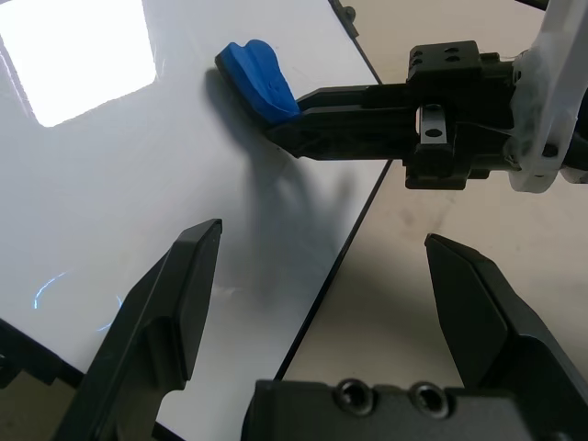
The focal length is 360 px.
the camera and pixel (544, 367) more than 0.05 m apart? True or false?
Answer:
True.
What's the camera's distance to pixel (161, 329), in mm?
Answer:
77 mm.
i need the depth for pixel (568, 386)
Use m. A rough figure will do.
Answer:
0.07 m.
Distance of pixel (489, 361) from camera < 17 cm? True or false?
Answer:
True.
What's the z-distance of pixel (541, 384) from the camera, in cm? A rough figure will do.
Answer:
7 cm.
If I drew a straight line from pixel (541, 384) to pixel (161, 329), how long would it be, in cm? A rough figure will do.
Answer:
8 cm.
